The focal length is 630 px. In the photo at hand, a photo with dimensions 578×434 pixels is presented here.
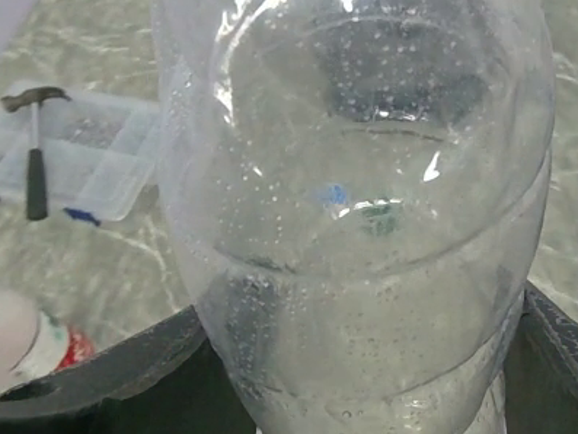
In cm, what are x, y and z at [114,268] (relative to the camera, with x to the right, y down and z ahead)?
(-16.1, 4.9, 64.2)

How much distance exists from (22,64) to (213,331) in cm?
81.0

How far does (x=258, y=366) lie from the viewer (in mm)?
102

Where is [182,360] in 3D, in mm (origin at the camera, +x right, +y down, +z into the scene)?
(-14, 20, 93)

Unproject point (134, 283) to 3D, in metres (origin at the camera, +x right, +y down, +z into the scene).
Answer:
(-0.140, 0.062, 0.629)

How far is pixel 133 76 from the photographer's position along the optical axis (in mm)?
778

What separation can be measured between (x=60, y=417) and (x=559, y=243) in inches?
21.54

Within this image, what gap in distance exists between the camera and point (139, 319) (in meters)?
0.608

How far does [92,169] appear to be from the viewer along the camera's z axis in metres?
0.666

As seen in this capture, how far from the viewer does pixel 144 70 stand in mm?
778

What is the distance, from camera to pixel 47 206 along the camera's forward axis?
2.103 feet

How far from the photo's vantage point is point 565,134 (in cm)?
60.1

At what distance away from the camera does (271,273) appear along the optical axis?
9.2cm

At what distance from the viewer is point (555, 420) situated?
86 mm
